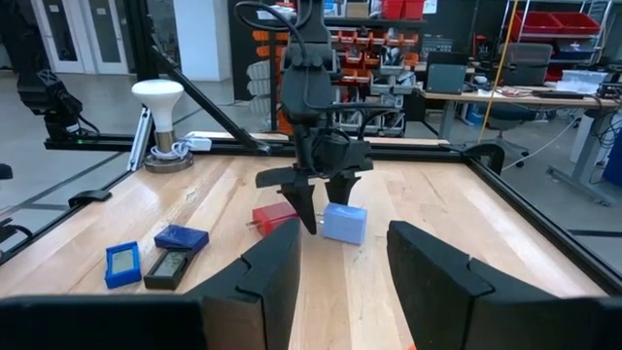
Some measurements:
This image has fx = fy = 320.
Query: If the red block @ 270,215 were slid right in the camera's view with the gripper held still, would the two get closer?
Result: yes
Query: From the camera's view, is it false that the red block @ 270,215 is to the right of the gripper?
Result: yes
